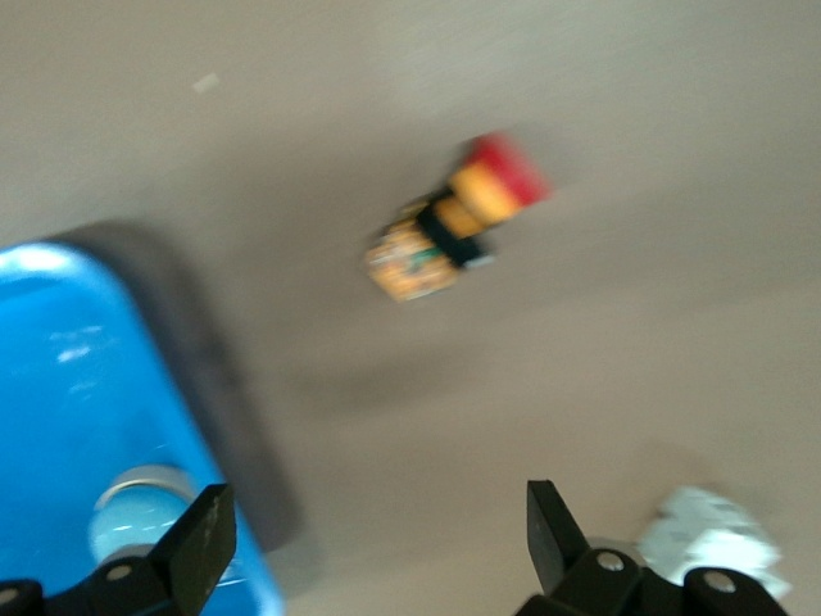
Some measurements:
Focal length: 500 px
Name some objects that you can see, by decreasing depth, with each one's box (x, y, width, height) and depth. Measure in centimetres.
blue plastic bin: [0, 243, 284, 373], 26.9 cm
yellow toy figure: [367, 133, 183, 169], 21.5 cm

